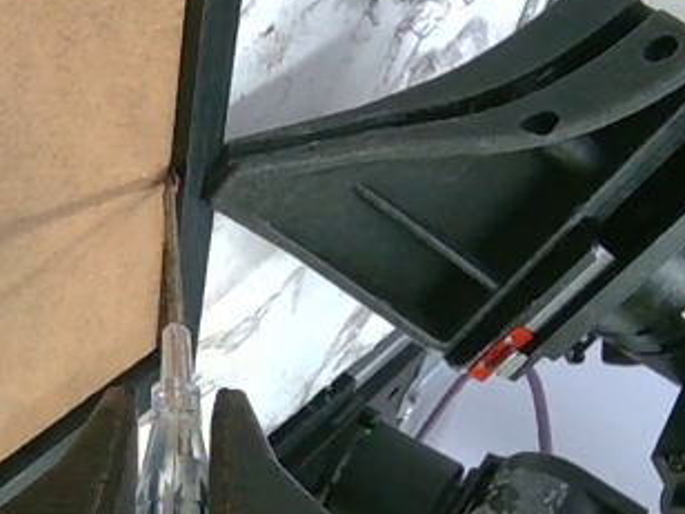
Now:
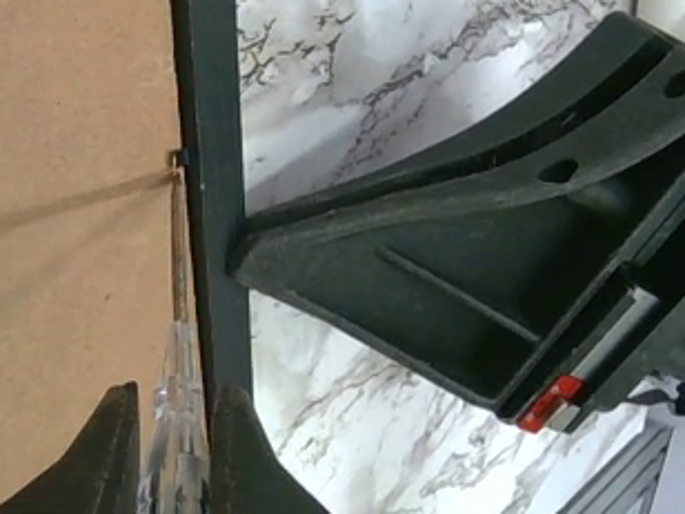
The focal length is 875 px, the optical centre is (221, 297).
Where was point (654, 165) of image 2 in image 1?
moved
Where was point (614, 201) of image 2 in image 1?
moved
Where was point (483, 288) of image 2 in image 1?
moved
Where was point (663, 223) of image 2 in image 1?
moved
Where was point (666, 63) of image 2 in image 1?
moved
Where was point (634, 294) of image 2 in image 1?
moved
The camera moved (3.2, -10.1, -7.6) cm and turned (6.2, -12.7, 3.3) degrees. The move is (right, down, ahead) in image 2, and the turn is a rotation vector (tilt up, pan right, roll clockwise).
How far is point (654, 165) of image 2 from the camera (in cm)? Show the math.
In image 1: it moved, so can't triangulate
Estimated depth ~ 20.6 cm
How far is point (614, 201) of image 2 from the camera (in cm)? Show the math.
In image 1: it moved, so can't triangulate
Estimated depth ~ 21.0 cm
